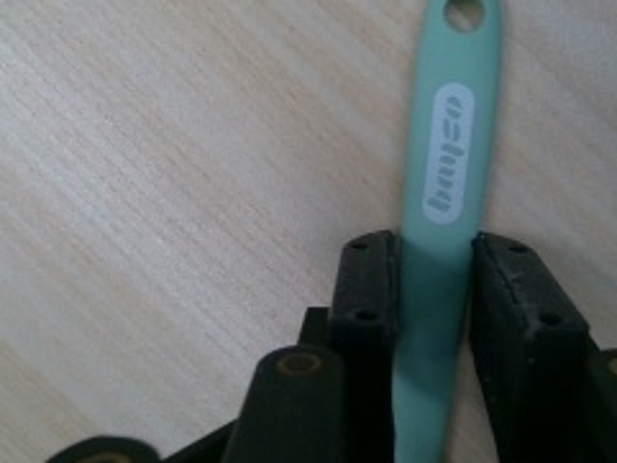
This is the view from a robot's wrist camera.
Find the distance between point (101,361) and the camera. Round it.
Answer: ~12 cm
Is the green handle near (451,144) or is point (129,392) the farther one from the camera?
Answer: Point (129,392)
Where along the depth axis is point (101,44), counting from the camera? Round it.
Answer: ~11 cm
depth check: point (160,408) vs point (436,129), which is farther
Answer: Point (160,408)
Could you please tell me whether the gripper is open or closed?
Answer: The gripper is partly closed, with its fingers on either side of the handle.
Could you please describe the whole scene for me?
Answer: A black two-fingered gripper is positioned around a teal-green handle with a hole at its end and a pale label on it. The handle is over a light surface with a wood-grain pattern, and nothing else is on the visible part of that surface.
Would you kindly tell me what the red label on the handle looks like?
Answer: The label is actually whitish, not red.
